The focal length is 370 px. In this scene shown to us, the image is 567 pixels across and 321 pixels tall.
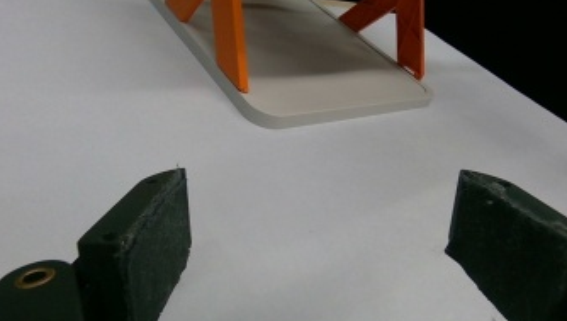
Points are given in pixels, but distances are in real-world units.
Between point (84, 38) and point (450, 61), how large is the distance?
1.621 ft

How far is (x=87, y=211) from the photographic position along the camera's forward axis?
0.557 ft

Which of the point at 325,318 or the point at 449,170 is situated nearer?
the point at 325,318

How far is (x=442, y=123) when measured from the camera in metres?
0.38

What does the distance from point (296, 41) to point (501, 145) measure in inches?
9.53

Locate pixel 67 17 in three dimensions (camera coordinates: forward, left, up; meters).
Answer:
(0.289, 0.170, 0.112)

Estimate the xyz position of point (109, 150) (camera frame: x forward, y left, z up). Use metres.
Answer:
(0.202, 0.095, 0.006)

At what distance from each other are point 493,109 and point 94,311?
501 mm

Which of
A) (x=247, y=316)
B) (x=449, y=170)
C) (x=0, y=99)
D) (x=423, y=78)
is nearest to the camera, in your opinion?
(x=247, y=316)

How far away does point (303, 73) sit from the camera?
1.088ft

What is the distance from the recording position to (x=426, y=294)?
19.9cm

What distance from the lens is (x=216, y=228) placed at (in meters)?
0.19

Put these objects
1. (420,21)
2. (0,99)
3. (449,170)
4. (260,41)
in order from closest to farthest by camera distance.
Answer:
(0,99) < (449,170) < (260,41) < (420,21)

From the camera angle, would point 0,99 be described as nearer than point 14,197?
No

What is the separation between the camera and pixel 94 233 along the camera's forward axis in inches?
2.60

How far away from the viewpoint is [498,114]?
1.479ft

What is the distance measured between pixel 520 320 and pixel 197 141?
0.19 m

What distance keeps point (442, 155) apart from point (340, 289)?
19.2 cm

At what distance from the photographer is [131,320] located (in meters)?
0.07

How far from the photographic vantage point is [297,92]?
0.995 ft

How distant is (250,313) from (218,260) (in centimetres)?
2.9

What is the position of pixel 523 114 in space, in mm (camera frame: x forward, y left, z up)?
(483, -320, 61)
